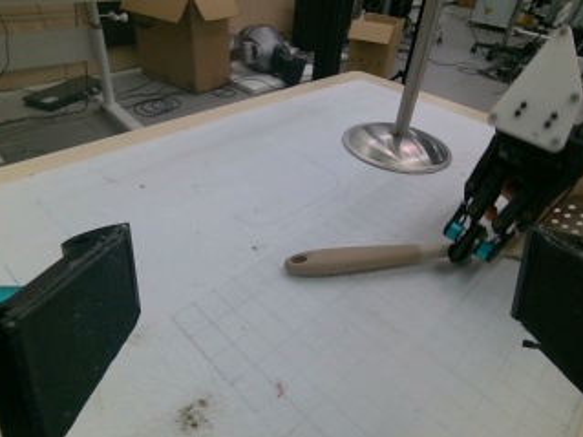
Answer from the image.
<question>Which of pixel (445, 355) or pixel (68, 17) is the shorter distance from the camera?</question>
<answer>pixel (445, 355)</answer>
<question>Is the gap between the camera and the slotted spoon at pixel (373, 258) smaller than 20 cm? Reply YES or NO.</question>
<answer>NO</answer>
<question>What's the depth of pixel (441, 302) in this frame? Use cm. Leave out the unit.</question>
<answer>32.6</answer>
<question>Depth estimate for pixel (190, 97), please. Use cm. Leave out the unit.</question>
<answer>211.8</answer>
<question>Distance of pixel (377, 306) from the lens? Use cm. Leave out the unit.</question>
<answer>31.6</answer>
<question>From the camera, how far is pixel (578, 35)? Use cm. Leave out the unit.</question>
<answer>274.9</answer>
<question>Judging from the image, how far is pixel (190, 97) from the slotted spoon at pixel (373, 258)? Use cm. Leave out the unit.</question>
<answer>200.2</answer>
